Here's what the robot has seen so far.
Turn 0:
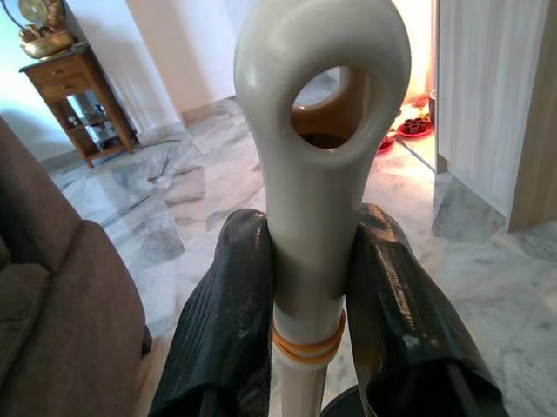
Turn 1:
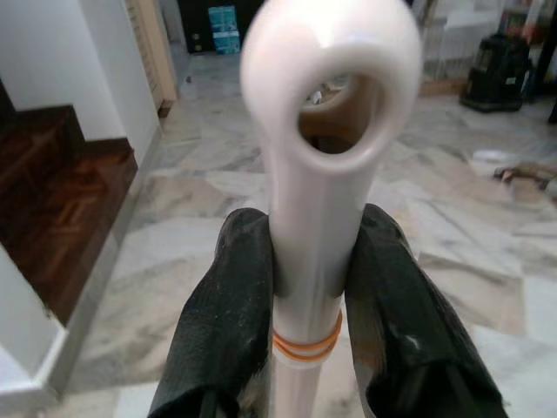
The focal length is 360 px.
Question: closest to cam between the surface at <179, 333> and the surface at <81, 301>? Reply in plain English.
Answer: That's the surface at <179, 333>.

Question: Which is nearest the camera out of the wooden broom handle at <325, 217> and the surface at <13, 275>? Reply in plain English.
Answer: The wooden broom handle at <325, 217>, I think.

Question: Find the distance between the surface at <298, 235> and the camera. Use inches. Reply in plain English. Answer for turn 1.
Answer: 3.0 inches, roughly.

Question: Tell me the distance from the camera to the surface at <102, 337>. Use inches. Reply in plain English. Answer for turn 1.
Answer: Approximately 38.5 inches.

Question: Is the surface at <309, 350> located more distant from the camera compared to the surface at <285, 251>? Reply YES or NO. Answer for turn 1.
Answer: YES

